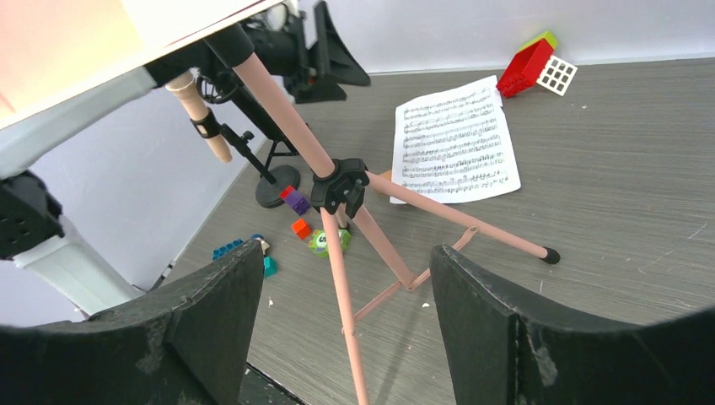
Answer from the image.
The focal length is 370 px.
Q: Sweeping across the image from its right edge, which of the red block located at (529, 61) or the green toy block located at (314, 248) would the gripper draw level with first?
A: the red block
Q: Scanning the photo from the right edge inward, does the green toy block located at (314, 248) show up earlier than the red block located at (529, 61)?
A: no
